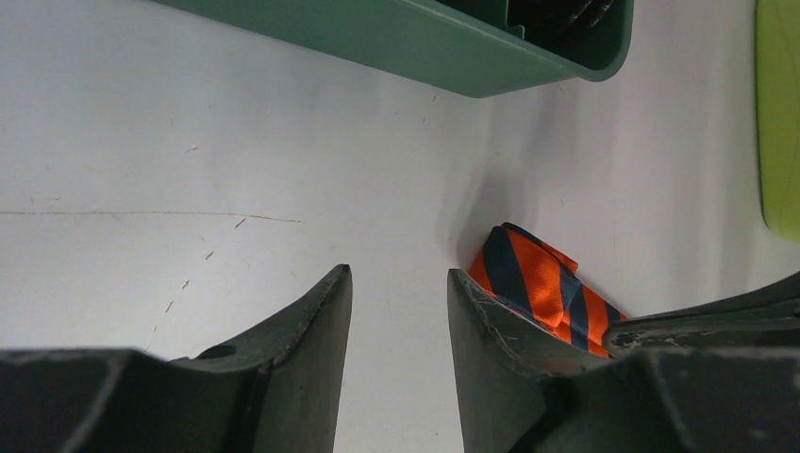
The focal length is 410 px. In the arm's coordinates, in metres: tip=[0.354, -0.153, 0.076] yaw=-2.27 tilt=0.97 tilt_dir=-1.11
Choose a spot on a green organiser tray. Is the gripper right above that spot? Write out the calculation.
Green organiser tray: pixel (415, 38)
Going straight down, the gripper lands at: (328, 259)
Gap right in the picture: about 0.015 m
Gap up in the picture: about 0.094 m
Picture right, in the arm's axes = (cos(yaw), sin(yaw)) = (cos(-2.27), sin(-2.27)) = (-0.644, -0.765)
Picture up, in the arm's axes = (-sin(yaw), cos(yaw)) = (0.765, -0.644)
Move = gap right * picture right + gap up * picture up = 0.015 * (-0.644, -0.765) + 0.094 * (0.765, -0.644) = (0.062, -0.072) m
Target = tip + move = (0.354, -0.153) + (0.062, -0.072) = (0.416, -0.225) m
Distance to move = sqrt(0.062^2 + (-0.072)^2) = 0.095 m
Lined up (within 0.02 m)? 0.095 >= 0.02, so no
